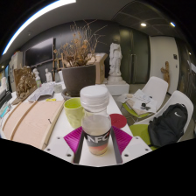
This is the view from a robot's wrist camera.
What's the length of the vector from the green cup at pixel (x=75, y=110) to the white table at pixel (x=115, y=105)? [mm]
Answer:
The distance is about 245 mm.
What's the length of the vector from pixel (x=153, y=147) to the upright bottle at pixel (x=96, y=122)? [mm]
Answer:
The distance is about 620 mm.
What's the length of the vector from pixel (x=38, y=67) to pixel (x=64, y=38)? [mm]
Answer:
The distance is about 1405 mm.
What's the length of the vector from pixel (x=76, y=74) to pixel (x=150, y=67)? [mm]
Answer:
The distance is about 3793 mm.
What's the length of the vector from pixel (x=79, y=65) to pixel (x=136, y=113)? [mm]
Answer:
The distance is about 713 mm.
